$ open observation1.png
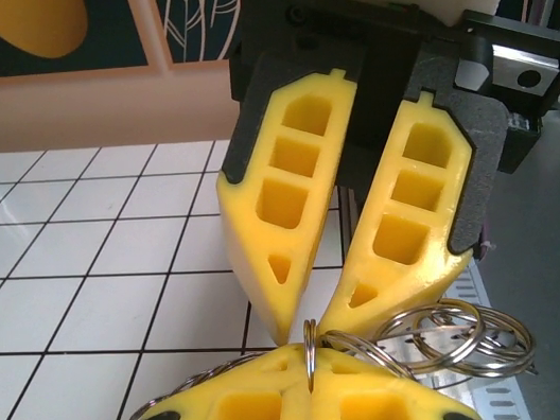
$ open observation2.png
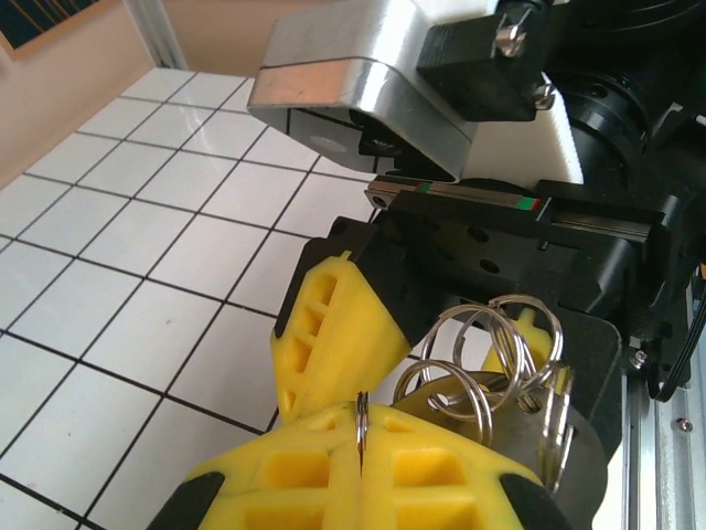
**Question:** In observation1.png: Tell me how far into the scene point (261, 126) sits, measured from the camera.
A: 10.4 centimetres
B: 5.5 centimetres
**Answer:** A: 10.4 centimetres

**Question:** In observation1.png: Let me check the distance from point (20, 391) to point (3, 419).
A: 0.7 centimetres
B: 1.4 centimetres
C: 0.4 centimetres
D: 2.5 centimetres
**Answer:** D: 2.5 centimetres

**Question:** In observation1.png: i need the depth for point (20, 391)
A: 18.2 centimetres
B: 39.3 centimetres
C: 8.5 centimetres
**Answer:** B: 39.3 centimetres

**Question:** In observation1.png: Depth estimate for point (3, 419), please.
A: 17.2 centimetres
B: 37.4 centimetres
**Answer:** B: 37.4 centimetres

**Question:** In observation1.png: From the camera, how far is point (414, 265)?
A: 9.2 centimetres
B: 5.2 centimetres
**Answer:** A: 9.2 centimetres

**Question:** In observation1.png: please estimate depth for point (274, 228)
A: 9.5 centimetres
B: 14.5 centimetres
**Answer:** A: 9.5 centimetres

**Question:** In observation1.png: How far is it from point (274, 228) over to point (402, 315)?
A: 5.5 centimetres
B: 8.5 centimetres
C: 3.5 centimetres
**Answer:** C: 3.5 centimetres

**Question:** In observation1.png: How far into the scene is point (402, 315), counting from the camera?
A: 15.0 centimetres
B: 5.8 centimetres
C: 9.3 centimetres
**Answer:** C: 9.3 centimetres

